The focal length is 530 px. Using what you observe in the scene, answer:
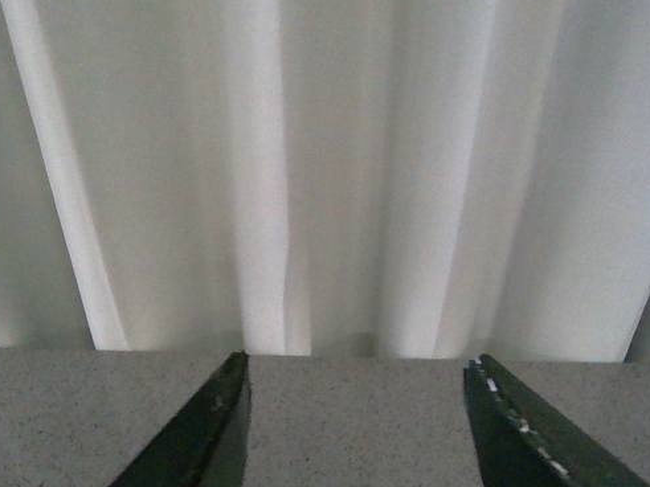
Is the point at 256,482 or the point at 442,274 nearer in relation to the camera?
the point at 256,482

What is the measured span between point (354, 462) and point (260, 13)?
33.6 cm

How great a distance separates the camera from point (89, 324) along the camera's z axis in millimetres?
509

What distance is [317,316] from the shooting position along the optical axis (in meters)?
0.522

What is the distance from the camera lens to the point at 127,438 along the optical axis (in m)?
0.430

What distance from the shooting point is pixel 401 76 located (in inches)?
16.25

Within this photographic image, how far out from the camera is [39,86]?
14.29 inches

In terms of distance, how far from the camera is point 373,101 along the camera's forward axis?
0.437 metres

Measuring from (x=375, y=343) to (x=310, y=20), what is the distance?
1.076 ft

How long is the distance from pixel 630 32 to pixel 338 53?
0.206m

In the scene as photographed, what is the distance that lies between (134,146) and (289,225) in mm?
143

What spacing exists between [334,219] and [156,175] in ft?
0.527

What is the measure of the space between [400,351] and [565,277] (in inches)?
6.66

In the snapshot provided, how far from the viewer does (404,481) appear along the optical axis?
399mm

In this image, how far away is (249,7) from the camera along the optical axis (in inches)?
13.46

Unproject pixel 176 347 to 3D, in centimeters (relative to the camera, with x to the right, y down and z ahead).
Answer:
(-15.7, 11.0, 54.9)

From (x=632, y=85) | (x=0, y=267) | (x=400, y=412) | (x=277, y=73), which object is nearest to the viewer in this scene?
(x=277, y=73)

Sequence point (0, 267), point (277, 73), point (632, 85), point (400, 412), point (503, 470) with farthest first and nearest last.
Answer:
1. point (0, 267)
2. point (400, 412)
3. point (632, 85)
4. point (277, 73)
5. point (503, 470)

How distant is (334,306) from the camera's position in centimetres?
53.6

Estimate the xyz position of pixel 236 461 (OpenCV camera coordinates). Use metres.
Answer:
(-0.015, 0.037, 0.087)

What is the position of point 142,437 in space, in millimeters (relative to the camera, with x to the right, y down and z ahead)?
(-153, 162, 431)

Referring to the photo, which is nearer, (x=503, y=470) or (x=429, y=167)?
(x=503, y=470)
